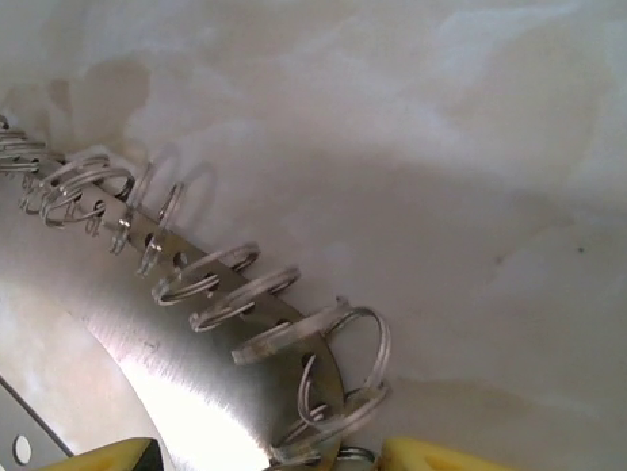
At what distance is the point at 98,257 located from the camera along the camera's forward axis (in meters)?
0.13

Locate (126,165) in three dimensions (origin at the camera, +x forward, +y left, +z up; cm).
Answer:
(13.1, 4.7, 1.7)

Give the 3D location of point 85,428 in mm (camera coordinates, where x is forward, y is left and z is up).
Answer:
(126, 57, -48)

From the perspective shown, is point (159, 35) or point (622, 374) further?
point (159, 35)

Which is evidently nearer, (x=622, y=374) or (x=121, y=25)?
(x=622, y=374)

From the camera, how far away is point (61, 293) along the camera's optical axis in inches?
5.28

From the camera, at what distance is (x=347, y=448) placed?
0.10 metres

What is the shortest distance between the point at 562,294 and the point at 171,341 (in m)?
0.08

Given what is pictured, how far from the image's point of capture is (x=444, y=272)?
3.72 inches

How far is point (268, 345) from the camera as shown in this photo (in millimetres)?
104

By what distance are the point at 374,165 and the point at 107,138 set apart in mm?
73

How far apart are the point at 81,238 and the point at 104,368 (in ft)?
0.11

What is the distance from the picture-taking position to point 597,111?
0.09 meters

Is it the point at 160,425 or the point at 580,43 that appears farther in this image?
the point at 160,425

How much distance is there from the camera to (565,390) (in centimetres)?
8.4

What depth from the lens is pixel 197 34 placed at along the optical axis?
12.6 centimetres

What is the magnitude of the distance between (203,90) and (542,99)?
0.234ft

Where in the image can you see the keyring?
[264, 341]
